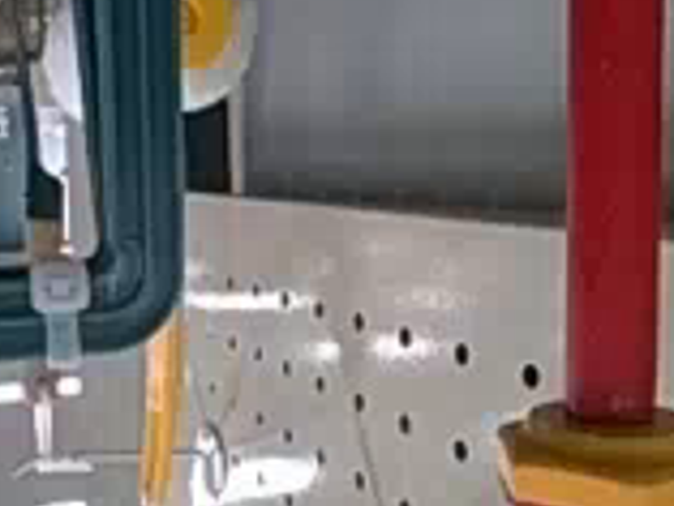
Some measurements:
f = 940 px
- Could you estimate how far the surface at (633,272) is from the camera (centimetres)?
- 11.1 centimeters
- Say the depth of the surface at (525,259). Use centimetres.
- 25.9 centimeters
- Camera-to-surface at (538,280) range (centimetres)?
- 25.5 centimeters
